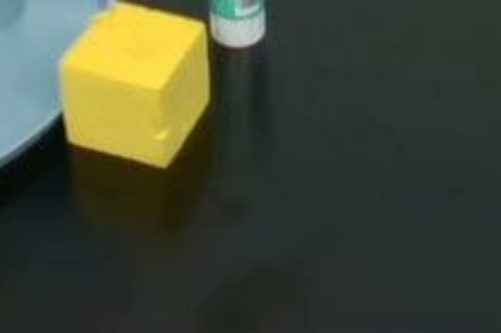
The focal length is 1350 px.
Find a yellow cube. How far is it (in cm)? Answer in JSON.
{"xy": [135, 74], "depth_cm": 39.6}
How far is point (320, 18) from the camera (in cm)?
47.4
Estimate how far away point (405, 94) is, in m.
0.45
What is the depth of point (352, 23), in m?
0.47
